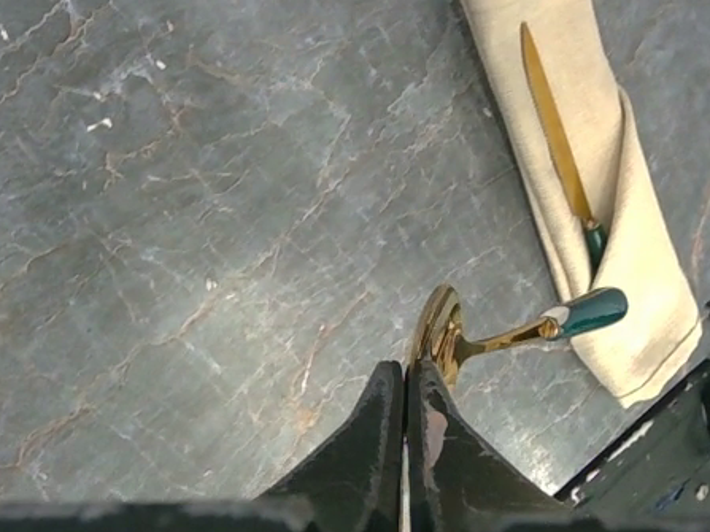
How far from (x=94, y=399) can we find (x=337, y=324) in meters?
0.108

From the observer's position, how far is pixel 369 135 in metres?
0.326

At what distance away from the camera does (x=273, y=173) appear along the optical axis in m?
0.305

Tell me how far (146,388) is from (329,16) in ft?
0.587

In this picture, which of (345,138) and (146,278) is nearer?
(146,278)

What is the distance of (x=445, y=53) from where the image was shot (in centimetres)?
34.3

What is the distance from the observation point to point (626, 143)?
1.223 feet

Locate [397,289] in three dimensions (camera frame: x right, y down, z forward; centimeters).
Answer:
(2.2, 1.2, 33.9)

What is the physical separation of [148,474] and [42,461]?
0.133 feet

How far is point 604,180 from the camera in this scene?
0.380 metres

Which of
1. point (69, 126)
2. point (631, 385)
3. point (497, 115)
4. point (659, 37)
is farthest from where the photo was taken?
point (659, 37)

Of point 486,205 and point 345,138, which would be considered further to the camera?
point 486,205

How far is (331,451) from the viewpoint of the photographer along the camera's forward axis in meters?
0.094

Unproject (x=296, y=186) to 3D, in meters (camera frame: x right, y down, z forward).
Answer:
(-0.026, -0.035, 0.310)

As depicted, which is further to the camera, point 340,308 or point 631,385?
point 631,385

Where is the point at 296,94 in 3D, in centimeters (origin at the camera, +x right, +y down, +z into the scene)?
(-2.5, -7.5, 30.8)

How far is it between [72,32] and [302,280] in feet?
0.435

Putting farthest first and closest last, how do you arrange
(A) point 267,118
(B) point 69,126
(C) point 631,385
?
(C) point 631,385, (A) point 267,118, (B) point 69,126

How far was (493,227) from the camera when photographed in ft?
1.198

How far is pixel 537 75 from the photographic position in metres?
0.346

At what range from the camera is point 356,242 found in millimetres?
326

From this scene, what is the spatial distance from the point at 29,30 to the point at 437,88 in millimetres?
178

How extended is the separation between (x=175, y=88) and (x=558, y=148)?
19.3 centimetres
